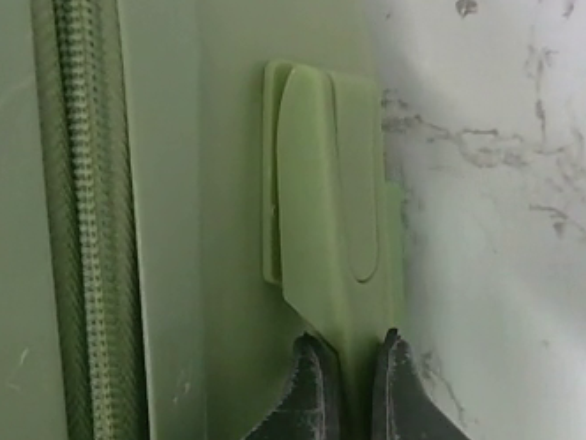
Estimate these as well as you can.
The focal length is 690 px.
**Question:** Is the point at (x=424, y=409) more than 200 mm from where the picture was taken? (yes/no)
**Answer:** No.

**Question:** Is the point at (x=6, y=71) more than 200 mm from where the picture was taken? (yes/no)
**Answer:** No.

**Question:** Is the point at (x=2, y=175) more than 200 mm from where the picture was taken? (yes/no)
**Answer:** No.

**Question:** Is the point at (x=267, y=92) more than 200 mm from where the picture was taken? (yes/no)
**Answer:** No.

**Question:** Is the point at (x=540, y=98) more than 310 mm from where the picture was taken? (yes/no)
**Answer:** No.

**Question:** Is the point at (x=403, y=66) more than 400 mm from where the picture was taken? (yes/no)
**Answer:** No.

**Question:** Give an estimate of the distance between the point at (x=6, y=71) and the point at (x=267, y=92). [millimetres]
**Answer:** Roughly 48 mm.

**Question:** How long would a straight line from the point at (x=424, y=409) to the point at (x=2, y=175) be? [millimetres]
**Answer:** Roughly 67 mm.

